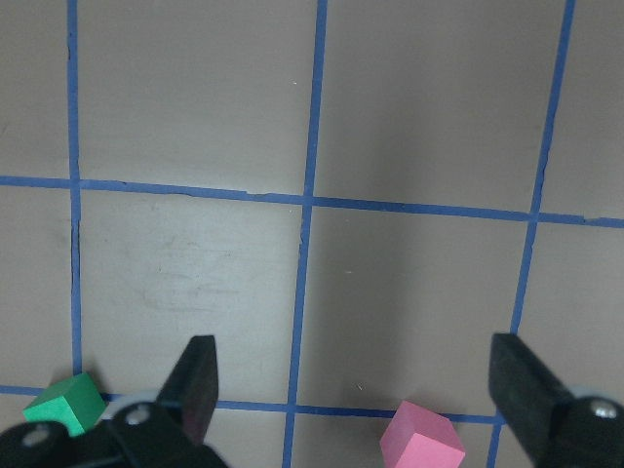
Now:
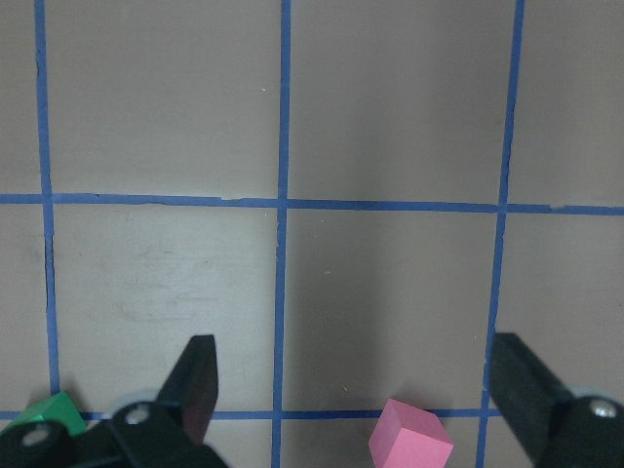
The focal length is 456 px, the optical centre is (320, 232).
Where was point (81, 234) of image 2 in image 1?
[107, 221]
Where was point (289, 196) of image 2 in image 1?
[315, 193]
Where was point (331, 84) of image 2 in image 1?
[365, 80]
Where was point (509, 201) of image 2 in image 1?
[541, 210]
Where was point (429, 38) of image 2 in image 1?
[470, 36]
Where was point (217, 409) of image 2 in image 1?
[233, 399]
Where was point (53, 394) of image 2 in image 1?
[75, 374]
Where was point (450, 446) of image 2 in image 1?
[462, 453]
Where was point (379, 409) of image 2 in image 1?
[393, 410]
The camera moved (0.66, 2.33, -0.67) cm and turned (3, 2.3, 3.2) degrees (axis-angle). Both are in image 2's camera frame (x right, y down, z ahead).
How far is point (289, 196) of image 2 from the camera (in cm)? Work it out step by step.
Same point in image 1: (315, 193)
Lens distortion: small
Without the rotation = (315, 193) rotated by (-3, -2.3, -3.2) degrees = (295, 218)
Disparity in y = 218 - 196 = 22 px
Pixels from centre = 218 - 232 = -14 px
Depth = (focal length * move down - pixels from centre * move ahead) / disparity = (456 * 2.33 - (-14) * (-0.67)) / 22 = (1062.48 - 9.38) / 22 = 1053.1 / 22 = 47.9 cm
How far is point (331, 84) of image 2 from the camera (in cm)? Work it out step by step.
Same point in image 1: (365, 80)
Lens distortion: small
Without the rotation = (365, 80) rotated by (-3, -2.3, -3.2) degrees = (338, 105)
Disparity in y = 105 - 84 = 21 px
Pixels from centre = 105 - 232 = -127 px
Depth = (focal length * move down - pixels from centre * move ahead) / disparity = (456 * 2.33 - (-127) * (-0.67)) / 21 = (1062.48 - 85.09) / 21 = 977.39 / 21 = 46.5 cm
